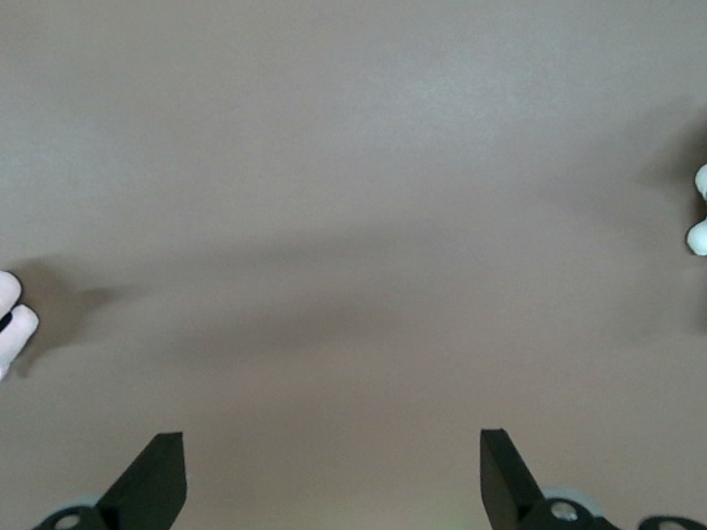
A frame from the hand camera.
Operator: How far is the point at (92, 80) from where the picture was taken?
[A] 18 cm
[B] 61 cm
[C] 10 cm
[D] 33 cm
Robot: B
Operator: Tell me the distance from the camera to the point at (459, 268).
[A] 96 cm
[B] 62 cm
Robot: B
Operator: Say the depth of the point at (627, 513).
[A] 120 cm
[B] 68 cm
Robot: B
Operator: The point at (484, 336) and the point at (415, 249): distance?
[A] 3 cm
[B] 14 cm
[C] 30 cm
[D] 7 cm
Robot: B
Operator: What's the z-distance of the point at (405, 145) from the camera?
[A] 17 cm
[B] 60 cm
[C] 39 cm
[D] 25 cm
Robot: B
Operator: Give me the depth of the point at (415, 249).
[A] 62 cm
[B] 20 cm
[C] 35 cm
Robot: A
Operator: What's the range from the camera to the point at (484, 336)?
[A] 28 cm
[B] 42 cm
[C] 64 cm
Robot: C
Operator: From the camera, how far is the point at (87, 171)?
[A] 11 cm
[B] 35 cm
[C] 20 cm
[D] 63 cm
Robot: D
